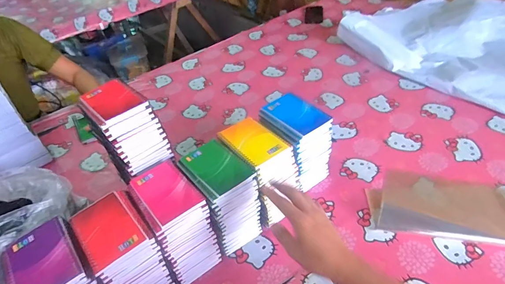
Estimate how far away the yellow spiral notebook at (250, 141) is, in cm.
67.0
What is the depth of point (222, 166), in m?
0.616
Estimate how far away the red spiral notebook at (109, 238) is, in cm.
53.8
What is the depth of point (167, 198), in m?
0.587
